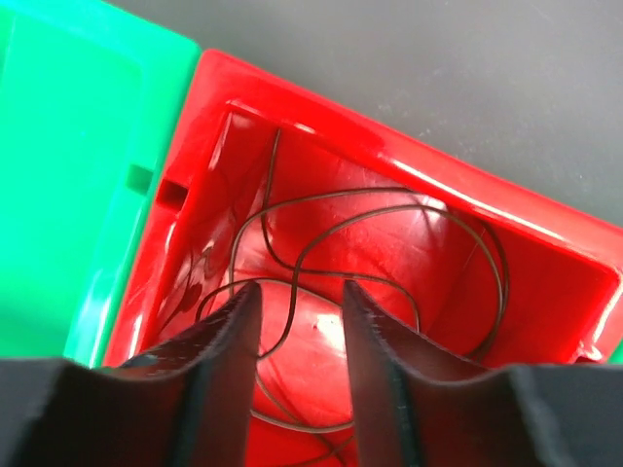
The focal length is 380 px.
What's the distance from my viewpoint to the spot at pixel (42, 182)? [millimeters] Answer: I'd estimate 176 millimeters.
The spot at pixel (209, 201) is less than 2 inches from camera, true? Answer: nope
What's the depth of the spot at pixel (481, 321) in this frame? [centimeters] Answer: It's roughly 14.2 centimeters from the lens.
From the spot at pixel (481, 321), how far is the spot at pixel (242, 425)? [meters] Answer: I get 0.093 meters.
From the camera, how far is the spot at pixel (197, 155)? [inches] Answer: Looks like 3.6 inches.
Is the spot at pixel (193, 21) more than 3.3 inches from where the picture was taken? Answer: yep
